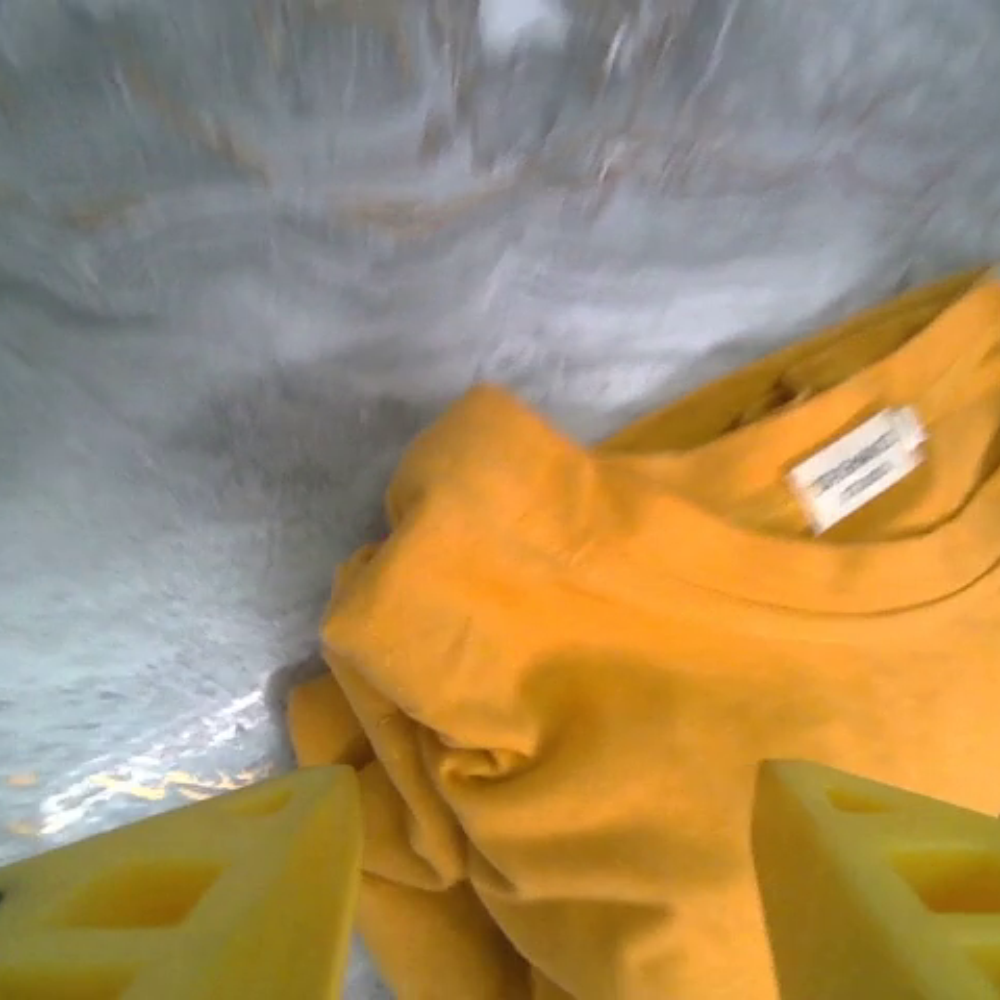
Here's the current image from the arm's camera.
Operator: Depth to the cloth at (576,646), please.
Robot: 16 cm or so.
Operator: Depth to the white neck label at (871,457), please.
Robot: 20 cm or so.
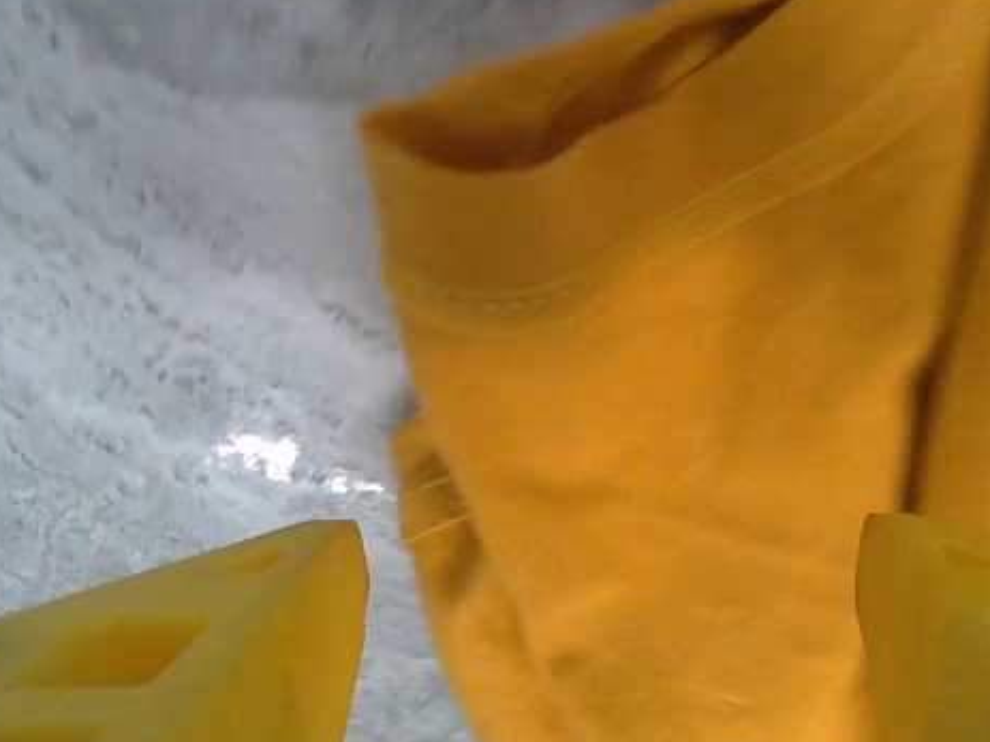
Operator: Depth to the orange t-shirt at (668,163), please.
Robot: 12 cm or so.
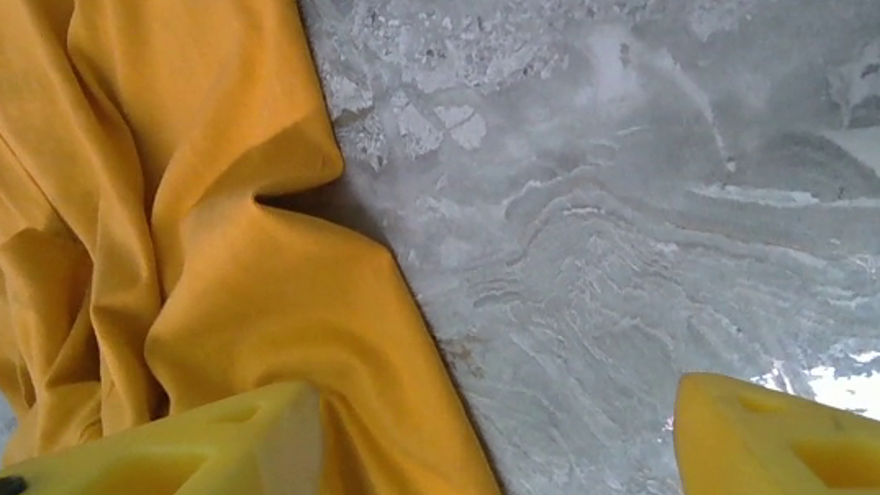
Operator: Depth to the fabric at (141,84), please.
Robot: 25 cm or so.
